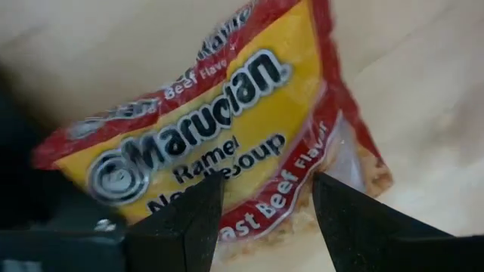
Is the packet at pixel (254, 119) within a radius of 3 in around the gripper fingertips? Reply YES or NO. YES
